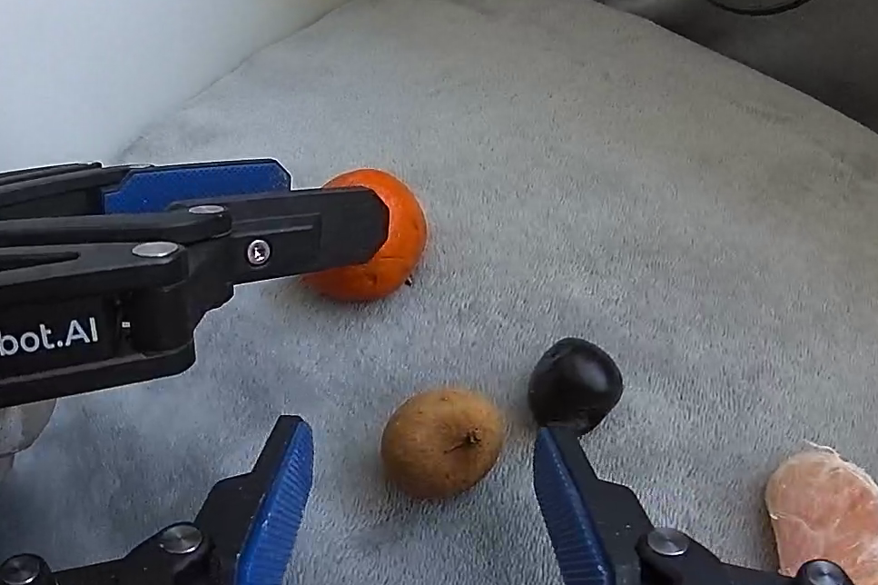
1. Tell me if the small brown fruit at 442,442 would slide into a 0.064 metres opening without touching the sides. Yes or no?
yes
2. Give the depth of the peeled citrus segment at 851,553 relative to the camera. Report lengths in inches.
roughly 3.3 inches
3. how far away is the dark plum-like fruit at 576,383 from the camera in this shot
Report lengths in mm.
roughly 127 millimetres
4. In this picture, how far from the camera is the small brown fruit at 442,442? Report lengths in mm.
roughly 120 millimetres
